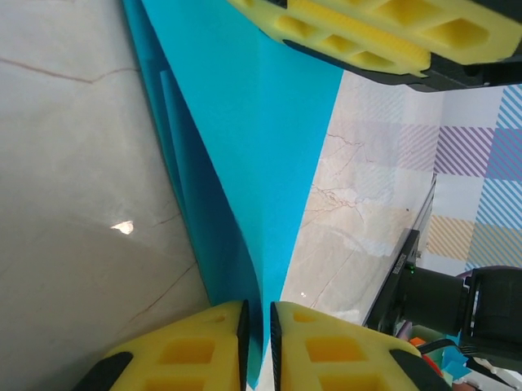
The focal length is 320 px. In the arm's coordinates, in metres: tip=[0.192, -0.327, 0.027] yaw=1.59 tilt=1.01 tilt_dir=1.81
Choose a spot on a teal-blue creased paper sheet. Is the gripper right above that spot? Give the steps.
Teal-blue creased paper sheet: at (241, 103)
Where the gripper would land: (259, 317)
Offset right in the image: about -0.006 m
Offset up in the image: about 0.060 m
Image right, in the arm's axes = (cos(yaw), sin(yaw)) = (cos(1.59), sin(1.59)) = (-0.019, 1.000)
Image up, in the arm's axes = (-sin(yaw), cos(yaw)) = (-1.000, -0.019)
Move = offset right * image right + offset up * image up = -0.006 * (-0.019, 1.000) + 0.060 * (-1.000, -0.019) = (-0.060, -0.007) m
Target = tip + move = (0.192, -0.327) + (-0.060, -0.007) = (0.132, -0.334) m
Length of the move = sqrt((-0.060)^2 + (-0.007)^2) = 0.060 m
Lined up (within 0.02 m)? 0.060 >= 0.02, so no
